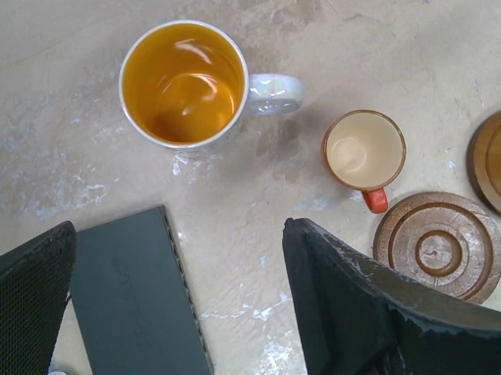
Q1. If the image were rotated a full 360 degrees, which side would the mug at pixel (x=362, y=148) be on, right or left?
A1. right

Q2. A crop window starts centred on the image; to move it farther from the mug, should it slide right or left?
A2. left

